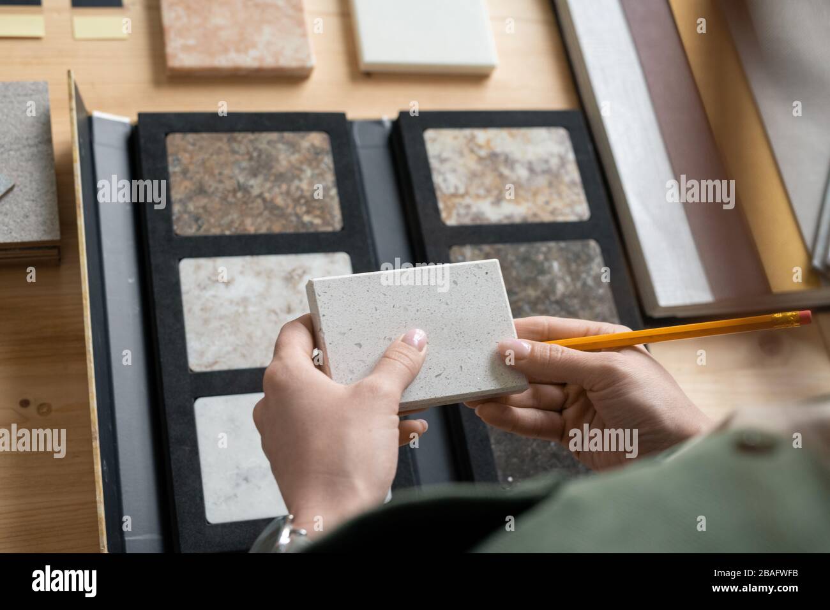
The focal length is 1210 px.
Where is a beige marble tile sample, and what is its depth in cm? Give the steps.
Position in the image: (253, 182)
Opposite edges: (170, 179), (336, 186)
Size in pixels = √((336 - 170)² + (186 - 179)²) = 166 px
True size ≈ 11.4 cm
Distance from the camera = focal length × true size / size in pixels = 1210 × 11.4 / 166 = 83.1 cm
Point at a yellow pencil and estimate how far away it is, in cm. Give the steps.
Position in the image: (687, 332)
Opposite edges: (545, 342), (812, 317)
Size in pixels = √((812 - 545)² + (342 - 317)²) = 268 px
True size ≈ 14.1 cm
Distance from the camera = focal length × true size / size in pixels = 1210 × 14.1 / 268 = 63.7 cm
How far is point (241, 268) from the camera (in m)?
0.800
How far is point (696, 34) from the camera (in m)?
0.954
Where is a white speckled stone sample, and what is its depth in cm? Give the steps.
Position in the image: (430, 309)
Opposite edges: (310, 309), (513, 337)
Size in pixels = √((513 - 310)² + (337 - 309)²) = 205 px
True size ≈ 10.3 cm
Distance from the camera = focal length × true size / size in pixels = 1210 × 10.3 / 205 = 60.8 cm
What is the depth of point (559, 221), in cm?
87.9
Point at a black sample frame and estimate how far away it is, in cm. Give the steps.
Position in the image: (227, 245)
Opposite edges: (184, 548), (260, 113)
Size in pixels = √((260 - 184)² + (548 - 113)²) = 442 px
True size ≈ 28.5 cm
Distance from the camera = focal length × true size / size in pixels = 1210 × 28.5 / 442 = 78.0 cm
